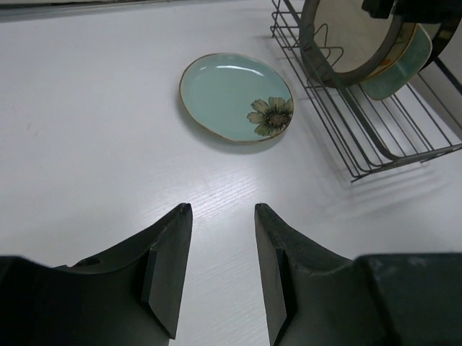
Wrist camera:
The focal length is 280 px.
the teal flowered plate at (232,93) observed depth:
490 mm
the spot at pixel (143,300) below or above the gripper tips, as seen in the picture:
below
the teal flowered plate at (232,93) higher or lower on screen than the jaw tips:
higher
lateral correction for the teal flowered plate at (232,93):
right 5 mm
